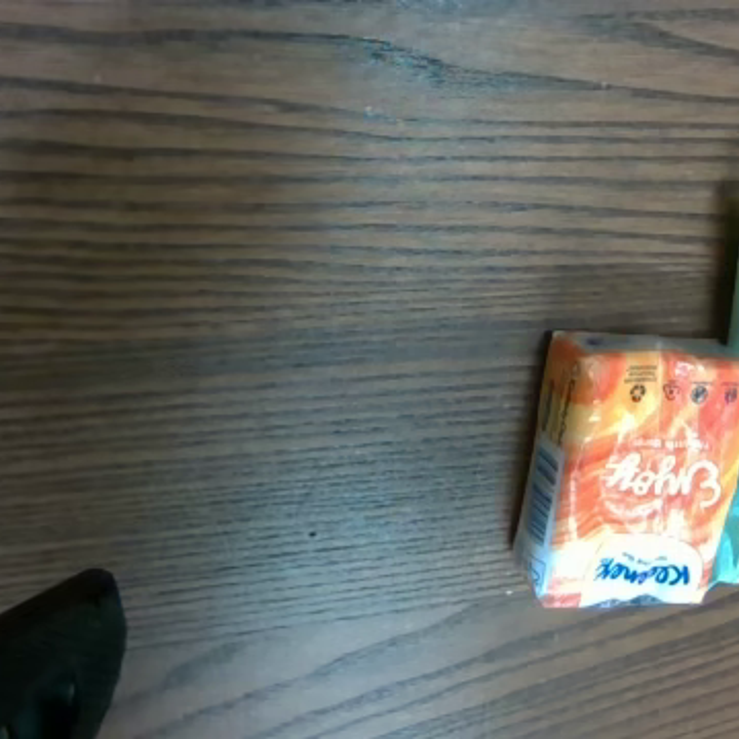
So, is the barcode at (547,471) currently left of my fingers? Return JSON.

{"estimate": false}

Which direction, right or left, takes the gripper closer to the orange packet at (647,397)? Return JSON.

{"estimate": "right"}

